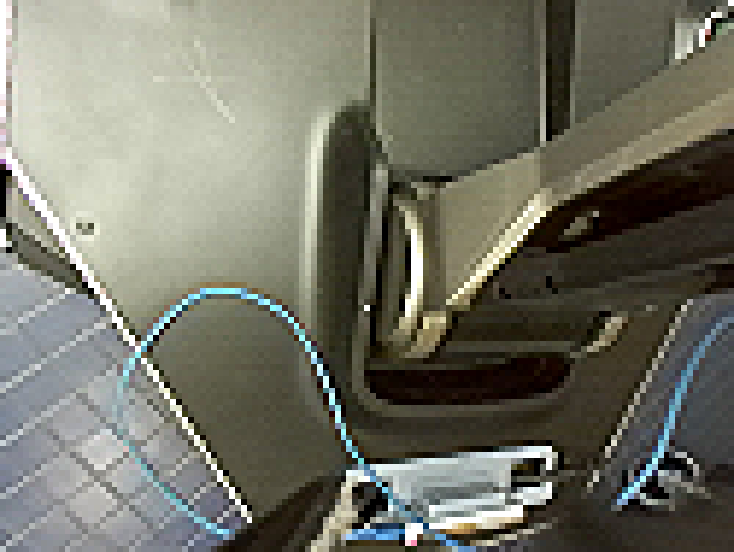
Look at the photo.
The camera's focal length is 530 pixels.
What's farther from the viewpoint: the spot at [537, 437] or the spot at [325, 273]? the spot at [537, 437]
What's farther from the viewpoint: the spot at [67, 173] or the spot at [507, 49]? the spot at [507, 49]
What's farther from the viewpoint: the spot at [273, 496] or the spot at [85, 214]? the spot at [273, 496]
What's the camera depth reading for the spot at [419, 308]? Round it. approx. 0.32 metres
how far the spot at [273, 496] from the spot at [325, 273]
Round it. approx. 0.17 metres
Estimate how far the spot at [507, 49] lies from the spot at [85, 214] in the physical scene. Round it. approx. 0.37 metres
